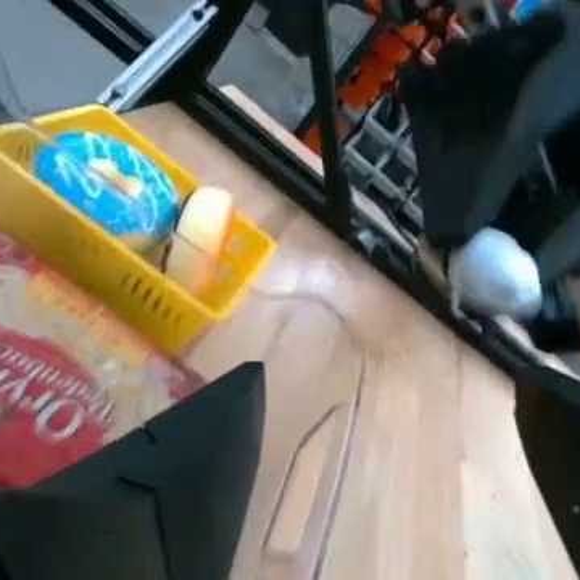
Of the two upright gridlines in a rule-of-thirds overlay, which one, left or right, is more distant from the blue frosted donut?
Answer:
right
If the image were rotated by 180 degrees, would the red popcorn packet located at (0, 369) lie to the left or right of the blue frosted donut?
Answer:
right
If pixel size alone were used to judge real size, would that method overestimate or underestimate the red popcorn packet located at (0, 369) relative to the blue frosted donut?
Answer:
overestimate
To move the yellow basket located at (68, 240) away from the middle of the image, do I slide it left or right?
Answer:
left
